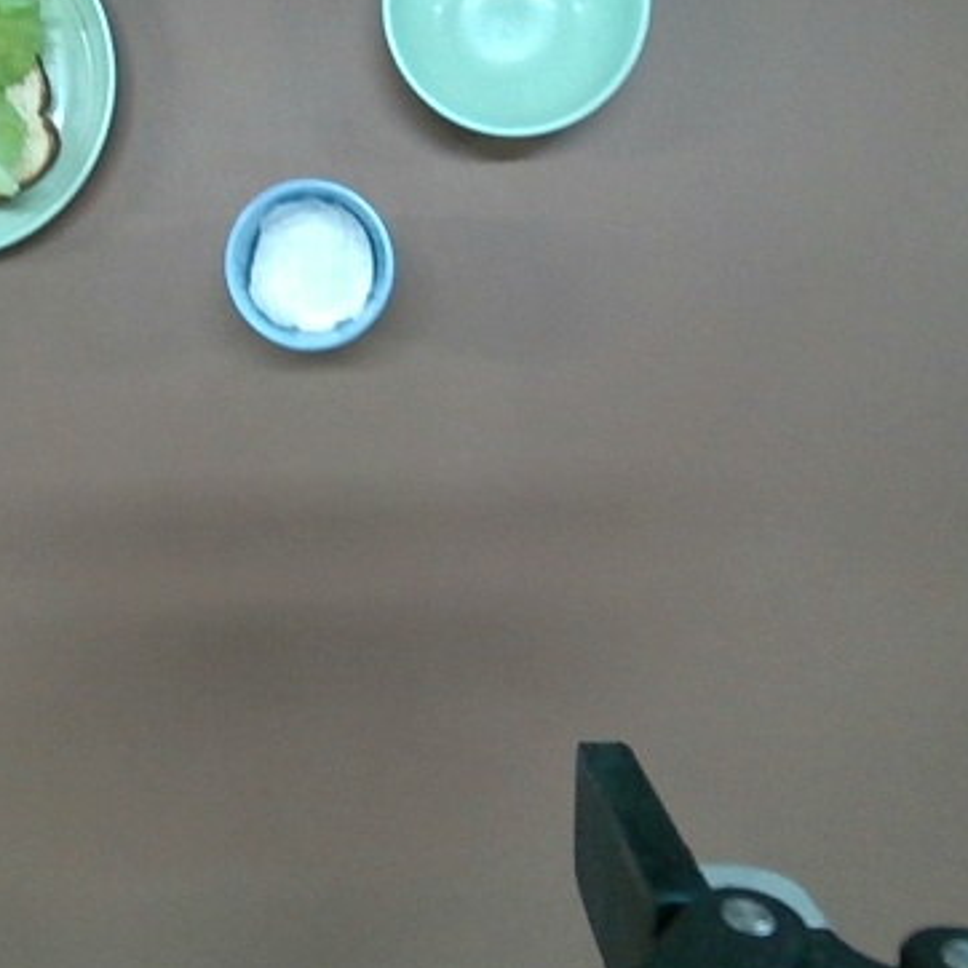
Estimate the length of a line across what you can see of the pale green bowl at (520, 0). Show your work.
Physical span ~ 13.4 cm
Edge pixels: (383, 0), (648, 0)
Span in the image = 648 - 383 = 265 px
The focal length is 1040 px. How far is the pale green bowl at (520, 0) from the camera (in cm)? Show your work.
Depth = focal length * physical span / span in the image = 1040 * 13.4 / 265 = 52.6 cm
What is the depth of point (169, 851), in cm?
62.1
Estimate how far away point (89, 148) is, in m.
0.571
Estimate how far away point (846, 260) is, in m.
0.584
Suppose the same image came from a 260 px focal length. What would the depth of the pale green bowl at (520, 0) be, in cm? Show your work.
Depth = focal length * physical span / span in the image = 260 * 13.4 / 265 = 13.1 cm
